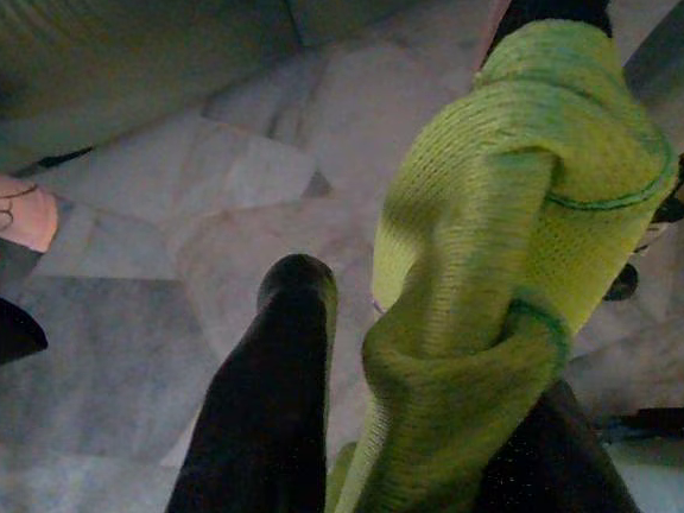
Input: I'd like the distance from the camera to the point at column 141, row 94.
[A] 48.0 centimeters
[B] 76.9 centimeters
Output: [B]
Input: Give an estimate of the distance between the point at column 141, row 94 and the point at column 151, row 341.
[A] 40.3 centimeters
[B] 24.7 centimeters
Output: [A]
Input: What distance is the point at column 412, row 168 from the camera at?
[A] 15.0 centimeters
[B] 7.9 centimeters
Output: [B]
Input: what is distance between the point at column 412, row 168 and the point at column 565, row 217
[A] 19.4 centimeters
[B] 2.4 centimeters
[C] 9.7 centimeters
[D] 4.9 centimeters
Output: [B]
Input: Tell me how far into the scene the point at column 267, row 202 sits, measured from the camera.
[A] 10.1 centimeters
[B] 20.4 centimeters
[C] 82.1 centimeters
[D] 40.9 centimeters
Output: [C]
Input: In terms of depth, which comes first from the camera: the point at column 565, row 217 or the point at column 619, row 372?
[A] the point at column 619, row 372
[B] the point at column 565, row 217
Output: [B]
